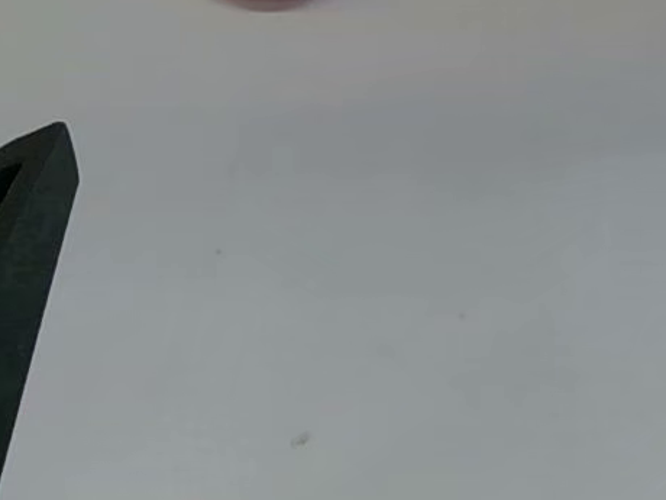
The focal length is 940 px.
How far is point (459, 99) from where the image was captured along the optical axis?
0.363 m

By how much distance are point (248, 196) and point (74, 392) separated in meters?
0.091

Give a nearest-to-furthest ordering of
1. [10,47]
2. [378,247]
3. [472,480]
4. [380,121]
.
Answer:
[472,480] < [378,247] < [380,121] < [10,47]

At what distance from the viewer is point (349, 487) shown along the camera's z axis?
268 millimetres

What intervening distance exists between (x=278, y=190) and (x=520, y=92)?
10.5cm

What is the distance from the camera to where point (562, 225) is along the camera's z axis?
1.058ft

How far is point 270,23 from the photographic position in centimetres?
39.4

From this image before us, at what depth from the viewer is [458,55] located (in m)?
0.378

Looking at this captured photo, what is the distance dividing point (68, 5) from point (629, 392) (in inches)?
11.16

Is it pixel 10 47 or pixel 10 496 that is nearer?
pixel 10 496

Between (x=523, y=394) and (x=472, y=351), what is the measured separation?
2.1cm

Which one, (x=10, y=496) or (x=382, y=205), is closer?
(x=10, y=496)

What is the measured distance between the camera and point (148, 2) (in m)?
0.407

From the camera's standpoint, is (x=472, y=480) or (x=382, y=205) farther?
(x=382, y=205)

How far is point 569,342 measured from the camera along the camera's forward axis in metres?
0.294

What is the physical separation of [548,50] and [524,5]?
30 millimetres

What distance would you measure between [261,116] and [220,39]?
51 millimetres

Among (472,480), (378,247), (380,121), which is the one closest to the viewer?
(472,480)

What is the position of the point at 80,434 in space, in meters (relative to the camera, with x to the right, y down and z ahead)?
(-0.074, 0.054, 0.281)

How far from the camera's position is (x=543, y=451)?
27.2 centimetres

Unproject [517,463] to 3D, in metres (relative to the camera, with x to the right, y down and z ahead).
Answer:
(0.053, 0.060, 0.271)

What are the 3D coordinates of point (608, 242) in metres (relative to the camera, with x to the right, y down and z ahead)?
(0.094, -0.003, 0.317)

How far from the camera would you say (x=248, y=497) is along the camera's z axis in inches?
10.53
